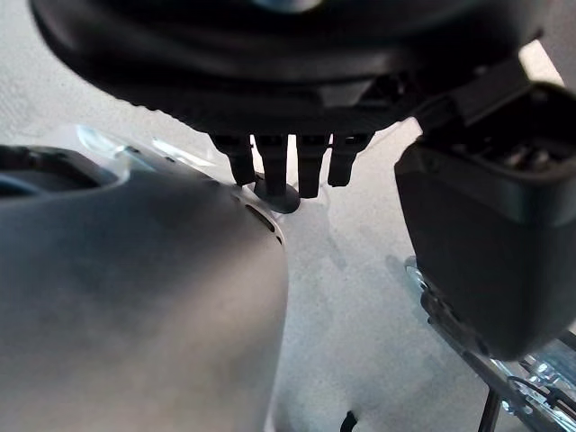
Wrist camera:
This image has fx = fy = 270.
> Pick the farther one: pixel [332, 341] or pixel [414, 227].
pixel [332, 341]
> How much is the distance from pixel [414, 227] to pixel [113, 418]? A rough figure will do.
0.09 metres
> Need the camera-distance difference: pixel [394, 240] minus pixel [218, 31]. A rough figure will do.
0.57 metres
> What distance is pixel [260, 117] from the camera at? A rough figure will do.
0.07 metres
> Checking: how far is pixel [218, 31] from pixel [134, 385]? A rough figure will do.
0.08 metres
